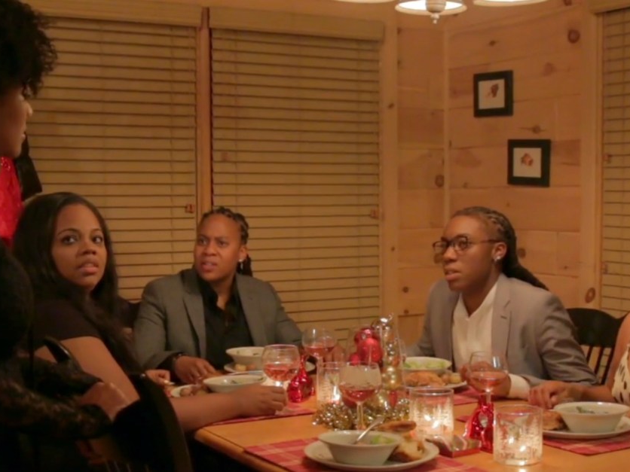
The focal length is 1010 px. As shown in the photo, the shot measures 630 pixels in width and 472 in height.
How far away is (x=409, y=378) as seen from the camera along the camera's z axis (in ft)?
8.91

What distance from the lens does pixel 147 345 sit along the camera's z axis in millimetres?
3506

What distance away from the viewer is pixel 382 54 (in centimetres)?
475

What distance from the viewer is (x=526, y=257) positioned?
457 cm

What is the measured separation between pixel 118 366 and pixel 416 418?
71 cm

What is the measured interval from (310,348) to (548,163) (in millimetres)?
1890

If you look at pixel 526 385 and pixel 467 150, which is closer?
pixel 526 385

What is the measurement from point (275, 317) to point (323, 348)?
906 millimetres

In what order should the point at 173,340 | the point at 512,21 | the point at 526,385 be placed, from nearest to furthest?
the point at 526,385 < the point at 173,340 < the point at 512,21

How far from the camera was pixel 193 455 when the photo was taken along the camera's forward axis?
272cm

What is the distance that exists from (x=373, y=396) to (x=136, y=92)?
2.23 m

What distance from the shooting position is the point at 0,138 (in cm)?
169

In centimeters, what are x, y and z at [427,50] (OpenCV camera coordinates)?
(55, -90, 487)

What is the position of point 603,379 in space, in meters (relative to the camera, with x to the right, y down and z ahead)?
(1.13, 0.56, 3.93)

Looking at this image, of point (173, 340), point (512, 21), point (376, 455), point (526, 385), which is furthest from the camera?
point (512, 21)

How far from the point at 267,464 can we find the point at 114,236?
2205 millimetres

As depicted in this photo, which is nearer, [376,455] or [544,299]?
[376,455]

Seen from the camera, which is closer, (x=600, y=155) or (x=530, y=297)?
(x=530, y=297)

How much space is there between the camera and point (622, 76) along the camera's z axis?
13.3 feet

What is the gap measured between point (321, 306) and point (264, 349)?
1.63m

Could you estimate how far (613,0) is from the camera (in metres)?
4.00

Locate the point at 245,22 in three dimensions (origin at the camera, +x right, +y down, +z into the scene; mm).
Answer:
(-300, -919, 4340)

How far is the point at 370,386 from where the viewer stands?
2.34 meters
